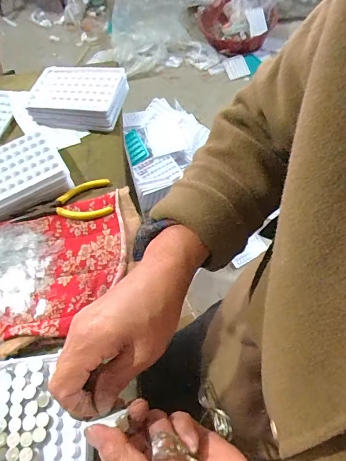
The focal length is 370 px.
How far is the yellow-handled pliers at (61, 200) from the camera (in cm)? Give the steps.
Edges: (8, 221), (109, 182)
True size across the view ≈ 13.5 cm
Size in the image = √((109 − 8)² + (221 − 182)²) = 108 px
Distance from the camera = focal length × true size / size in the image = 370 × 13.5 / 108 = 46.2 cm
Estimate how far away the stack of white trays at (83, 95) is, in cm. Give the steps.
Edges: (28, 98), (125, 100)
True size across the view ≈ 14.1 cm
Size in the image = √((125 − 28)² + (100 − 98)²) = 97 px
Distance from the camera = focal length × true size / size in the image = 370 × 14.1 / 97 = 53.8 cm
